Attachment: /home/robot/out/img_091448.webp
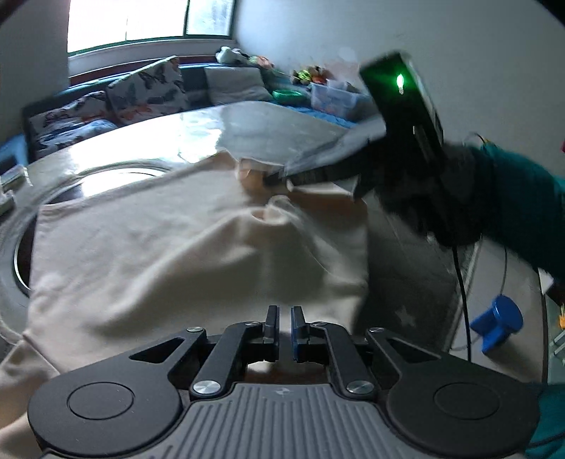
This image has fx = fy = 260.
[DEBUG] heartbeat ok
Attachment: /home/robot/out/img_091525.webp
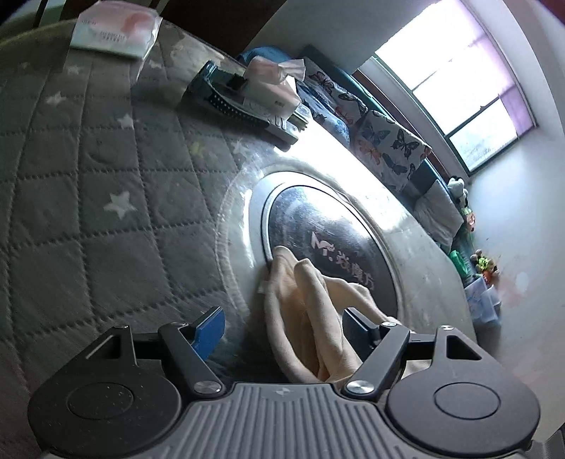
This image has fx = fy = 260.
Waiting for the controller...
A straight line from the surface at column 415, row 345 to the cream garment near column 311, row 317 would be 9.6 centimetres long.
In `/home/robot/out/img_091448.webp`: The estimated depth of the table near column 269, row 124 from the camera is 53.7 centimetres.
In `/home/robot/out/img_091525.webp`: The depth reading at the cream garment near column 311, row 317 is 17.9 centimetres.
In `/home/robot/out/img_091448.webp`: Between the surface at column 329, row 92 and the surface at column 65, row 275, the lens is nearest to the surface at column 65, row 275.
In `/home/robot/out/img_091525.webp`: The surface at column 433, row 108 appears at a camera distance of 230.9 centimetres.
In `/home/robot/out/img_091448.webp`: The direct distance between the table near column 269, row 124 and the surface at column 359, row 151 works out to 42.0 centimetres.
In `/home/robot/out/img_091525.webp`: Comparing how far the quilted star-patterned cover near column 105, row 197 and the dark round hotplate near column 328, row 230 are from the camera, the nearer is the quilted star-patterned cover.
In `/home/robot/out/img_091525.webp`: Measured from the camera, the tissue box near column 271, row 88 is 33.0 centimetres away.
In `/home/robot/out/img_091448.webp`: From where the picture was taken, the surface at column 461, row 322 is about 19.5 centimetres away.
